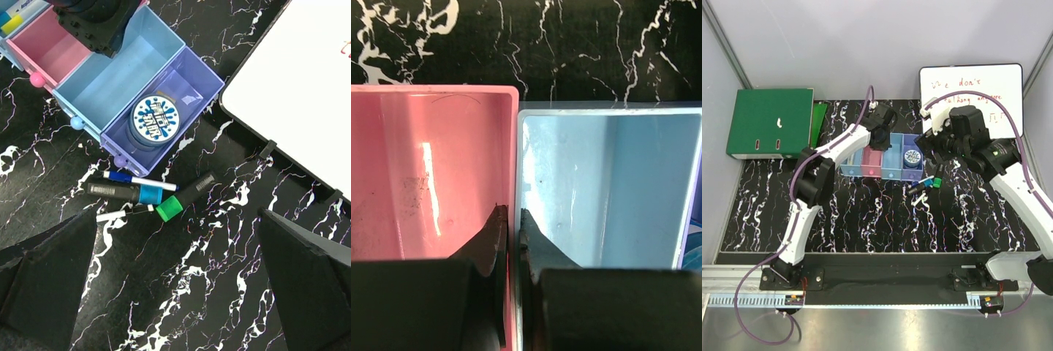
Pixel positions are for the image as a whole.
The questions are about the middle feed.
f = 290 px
camera range to the point at (678, 138): 12.3 cm
the point at (413, 47) distance from lens: 15.5 cm
the pink bin @ (406, 175) distance from lens: 16.6 cm
the point at (617, 24) to the point at (506, 212) depth separation: 3.7 cm
dist the point at (506, 212) to the light blue bin @ (607, 183): 8.4 cm
the light blue bin @ (607, 183) distance to camera: 18.8 cm
depth of the point at (557, 168): 18.2 cm
lens-to-point at (391, 220) distance: 16.4 cm
